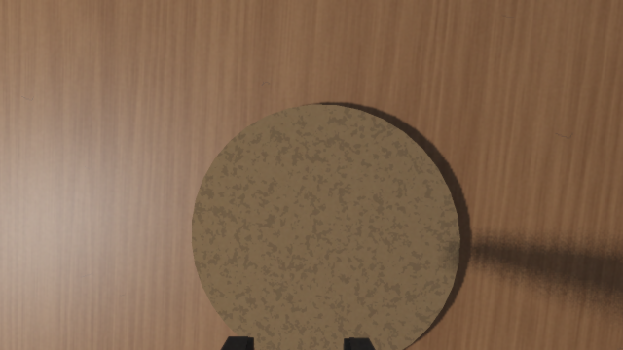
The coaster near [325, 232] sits 158 mm from the camera.
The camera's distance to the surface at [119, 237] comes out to 176 mm.
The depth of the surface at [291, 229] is 160 mm.
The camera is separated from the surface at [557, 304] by 152 mm.
